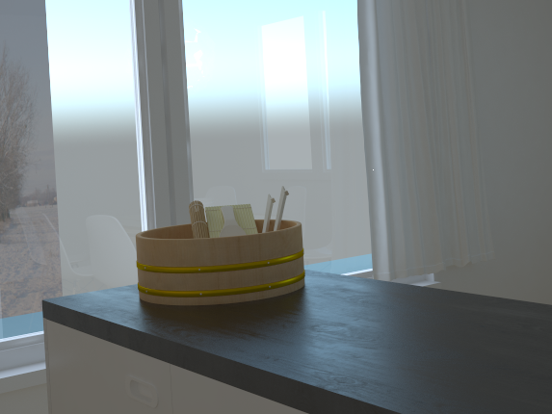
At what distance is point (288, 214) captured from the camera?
3.77 m

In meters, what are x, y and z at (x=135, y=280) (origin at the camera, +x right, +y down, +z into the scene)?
(-0.54, 0.28, 3.36)

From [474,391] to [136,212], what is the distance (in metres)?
2.40

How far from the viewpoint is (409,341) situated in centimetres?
137

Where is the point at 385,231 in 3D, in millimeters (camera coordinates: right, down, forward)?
(497, 110, 3848)

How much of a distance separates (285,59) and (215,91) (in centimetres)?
40

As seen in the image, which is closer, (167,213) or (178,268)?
(178,268)

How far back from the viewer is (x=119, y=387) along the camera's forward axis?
5.52ft

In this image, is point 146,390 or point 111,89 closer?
point 146,390

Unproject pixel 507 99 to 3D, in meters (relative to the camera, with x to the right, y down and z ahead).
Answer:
(1.23, -0.57, 4.45)

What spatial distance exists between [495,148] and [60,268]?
2.35 meters

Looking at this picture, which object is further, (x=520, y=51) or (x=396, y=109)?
(x=520, y=51)

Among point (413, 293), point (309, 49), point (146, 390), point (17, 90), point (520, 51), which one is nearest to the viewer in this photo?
point (146, 390)

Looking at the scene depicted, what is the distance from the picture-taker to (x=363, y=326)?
4.90 ft

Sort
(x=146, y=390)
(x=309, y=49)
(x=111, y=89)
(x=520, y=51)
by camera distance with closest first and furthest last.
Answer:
(x=146, y=390) < (x=111, y=89) < (x=309, y=49) < (x=520, y=51)

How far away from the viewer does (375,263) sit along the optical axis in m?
3.87

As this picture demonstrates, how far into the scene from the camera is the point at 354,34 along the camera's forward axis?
13.0 feet

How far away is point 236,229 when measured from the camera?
2.05m

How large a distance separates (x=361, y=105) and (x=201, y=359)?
258 cm

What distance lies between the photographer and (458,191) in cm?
411

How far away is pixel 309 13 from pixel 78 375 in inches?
93.2

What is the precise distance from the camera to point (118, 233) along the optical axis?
331cm

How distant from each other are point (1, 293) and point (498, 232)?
2.53 m
